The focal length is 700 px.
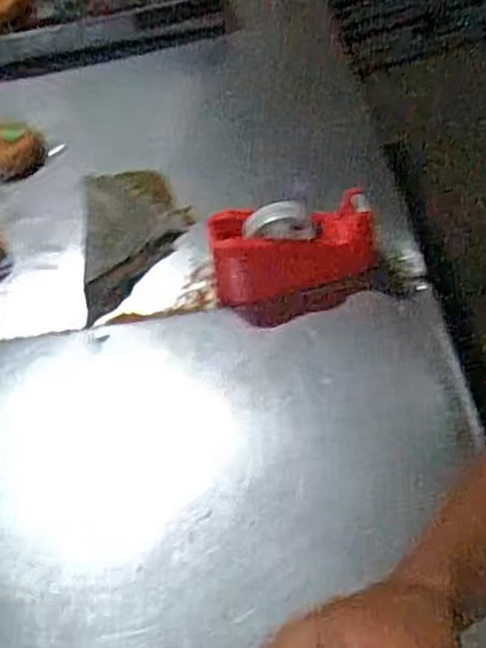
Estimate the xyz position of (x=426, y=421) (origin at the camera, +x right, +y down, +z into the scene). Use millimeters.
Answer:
(201, 107, 755)

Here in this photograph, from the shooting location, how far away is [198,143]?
4.493 feet

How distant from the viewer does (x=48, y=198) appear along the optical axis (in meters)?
0.977

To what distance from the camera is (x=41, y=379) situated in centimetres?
83.2

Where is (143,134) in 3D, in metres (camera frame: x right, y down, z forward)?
(-0.192, -0.369, 1.366)

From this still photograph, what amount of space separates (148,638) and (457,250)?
1.498 ft

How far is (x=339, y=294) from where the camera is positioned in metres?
0.862

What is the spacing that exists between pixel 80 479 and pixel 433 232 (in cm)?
44.3

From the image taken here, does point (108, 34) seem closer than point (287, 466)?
No

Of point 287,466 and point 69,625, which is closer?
point 69,625

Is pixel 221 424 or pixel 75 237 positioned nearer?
pixel 221 424

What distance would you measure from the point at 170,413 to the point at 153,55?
0.679 metres

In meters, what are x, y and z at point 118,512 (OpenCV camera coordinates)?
(-0.127, 0.193, 0.722)

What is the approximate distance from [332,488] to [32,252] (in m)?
0.516

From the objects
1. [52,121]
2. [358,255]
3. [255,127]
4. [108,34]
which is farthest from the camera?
[52,121]

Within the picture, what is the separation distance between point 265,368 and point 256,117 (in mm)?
374

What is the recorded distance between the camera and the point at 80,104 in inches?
50.60

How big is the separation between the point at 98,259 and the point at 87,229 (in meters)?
0.042

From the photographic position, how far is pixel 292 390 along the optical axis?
780 millimetres

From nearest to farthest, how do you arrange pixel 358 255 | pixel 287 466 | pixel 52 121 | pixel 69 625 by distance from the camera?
pixel 69 625, pixel 287 466, pixel 358 255, pixel 52 121

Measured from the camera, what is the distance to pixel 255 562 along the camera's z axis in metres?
0.681

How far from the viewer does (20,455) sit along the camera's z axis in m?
0.774

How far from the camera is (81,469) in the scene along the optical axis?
75.7cm
